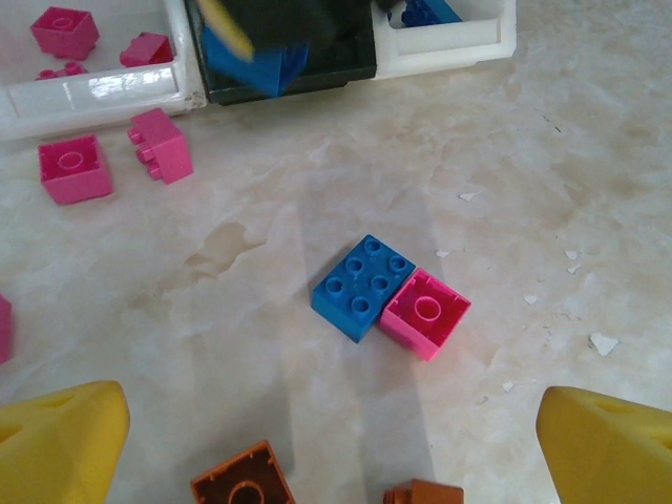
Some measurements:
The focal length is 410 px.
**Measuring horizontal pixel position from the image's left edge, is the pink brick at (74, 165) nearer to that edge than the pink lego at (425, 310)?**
Yes.

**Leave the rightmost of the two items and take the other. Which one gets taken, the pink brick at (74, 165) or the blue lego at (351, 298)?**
The pink brick.

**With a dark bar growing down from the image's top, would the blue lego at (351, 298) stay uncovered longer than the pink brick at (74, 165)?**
Yes.

